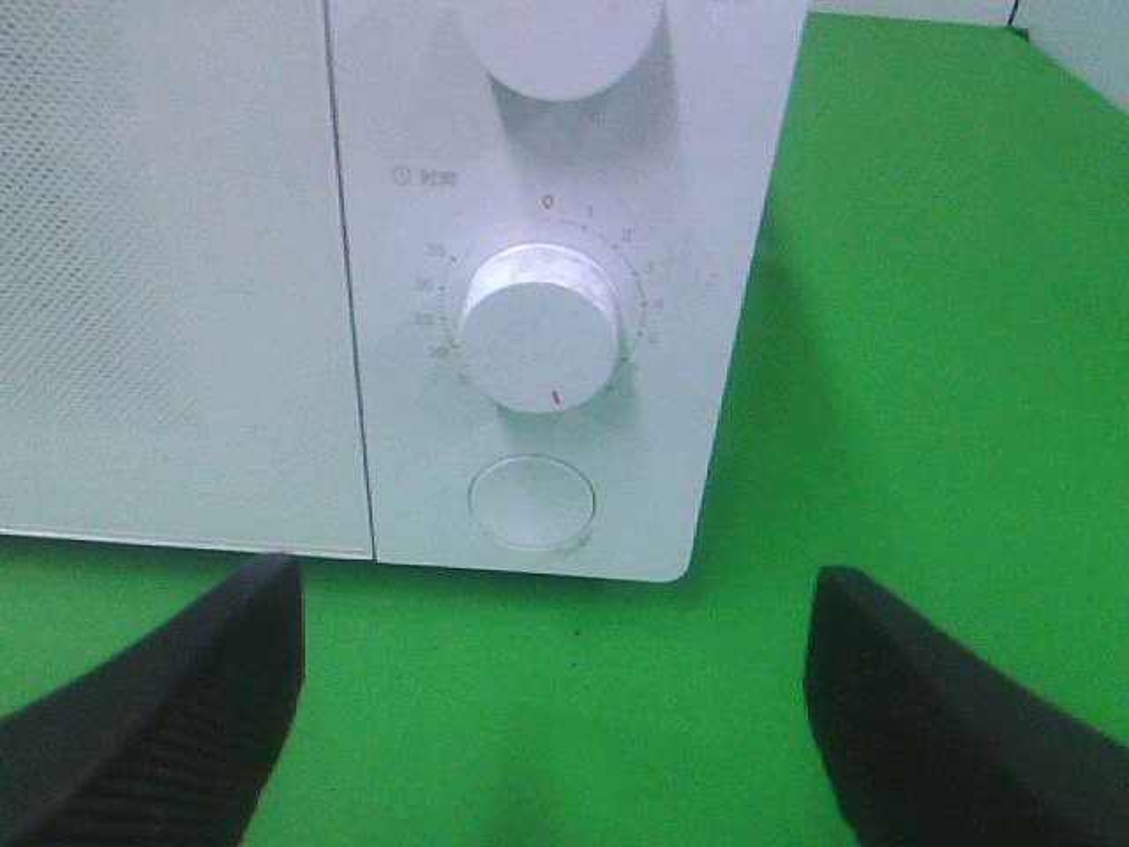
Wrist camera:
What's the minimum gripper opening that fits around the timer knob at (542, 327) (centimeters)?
roughly 3.5 cm
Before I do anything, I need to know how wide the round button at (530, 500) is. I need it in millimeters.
Around 35 mm across.
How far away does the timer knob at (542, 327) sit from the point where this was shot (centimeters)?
Maybe 19.3 cm.
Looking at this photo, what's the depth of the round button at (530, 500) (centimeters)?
Depth: 24.3 cm.
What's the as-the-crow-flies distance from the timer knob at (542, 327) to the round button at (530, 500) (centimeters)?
I get 6.7 cm.
